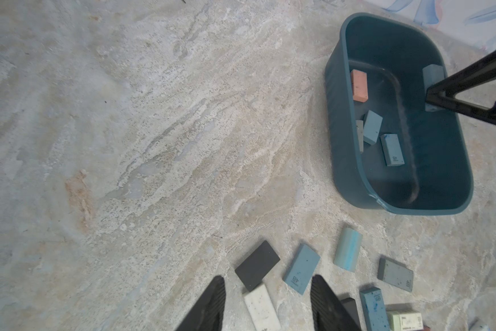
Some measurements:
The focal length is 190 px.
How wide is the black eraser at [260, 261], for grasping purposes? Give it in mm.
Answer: 26 mm
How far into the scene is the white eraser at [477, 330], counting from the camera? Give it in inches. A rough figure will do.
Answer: 10 in
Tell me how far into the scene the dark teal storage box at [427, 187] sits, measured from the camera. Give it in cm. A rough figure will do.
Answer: 27 cm
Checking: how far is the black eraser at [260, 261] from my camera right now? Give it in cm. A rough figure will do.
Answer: 20 cm
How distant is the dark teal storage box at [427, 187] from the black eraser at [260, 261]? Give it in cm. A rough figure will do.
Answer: 25 cm
